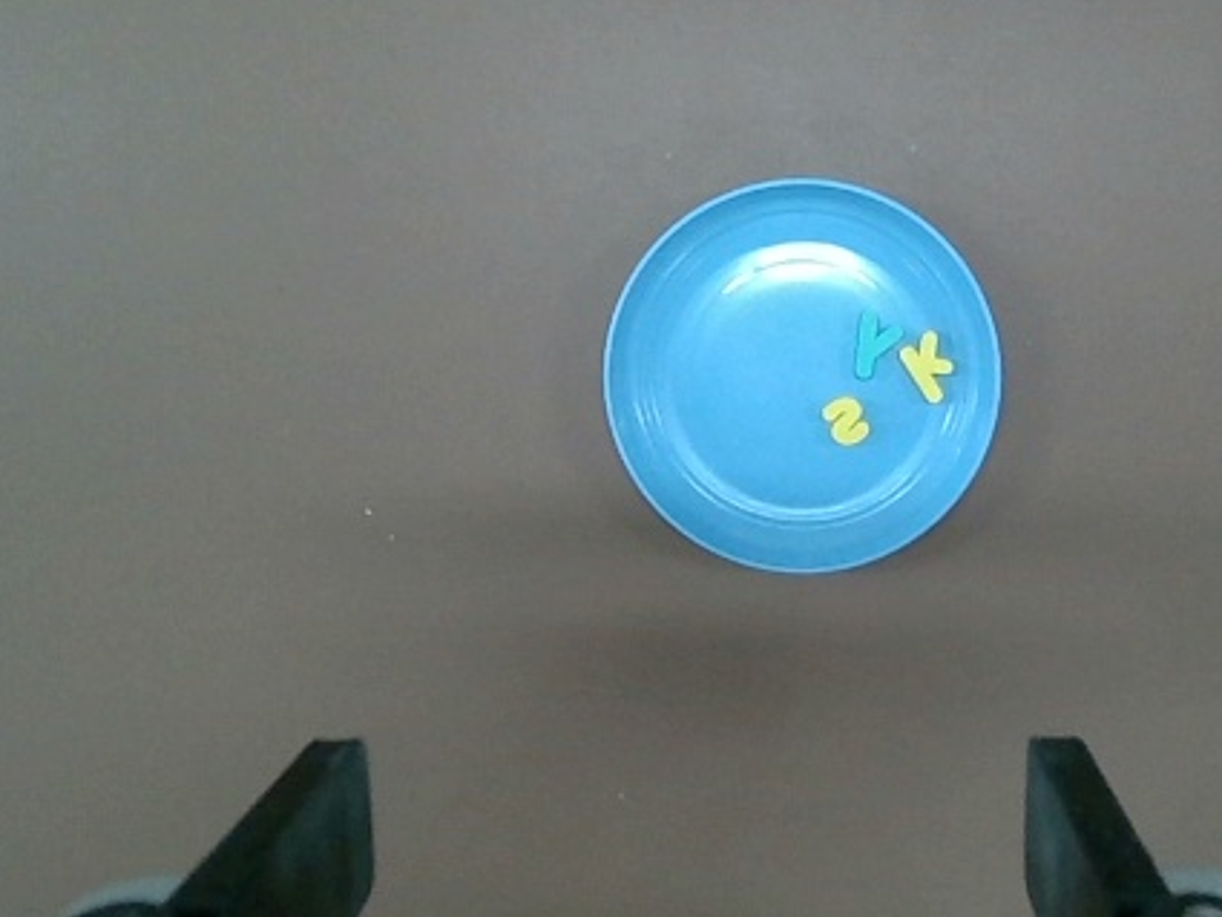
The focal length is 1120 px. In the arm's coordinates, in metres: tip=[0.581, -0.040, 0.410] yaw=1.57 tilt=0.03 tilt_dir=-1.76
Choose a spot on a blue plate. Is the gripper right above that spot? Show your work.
Blue plate: at (803, 340)
Going straight down, the gripper lands at: (777, 395)
Error right in the image ≈ 0.013 m
Error up in the image ≈ 0.028 m
Image right, in the arm's axes = (cos(yaw), sin(yaw)) = (cos(1.57), sin(1.57)) = (0.001, 1.000)
Image up, in the arm's axes = (-sin(yaw), cos(yaw)) = (-1.000, 0.001)
Move = error right × image right + error up × image up = 0.013 × (0.001, 1.000) + 0.028 × (-1.000, 0.001) = (-0.028, 0.013) m
Target = tip + move = (0.581, -0.040) + (-0.028, 0.013) = (0.553, -0.027) m
Distance to move = √((-0.028)² + 0.013²) = 0.031 m
Lined up (within 0.02 m)? 0.031 ≥ 0.02, so no
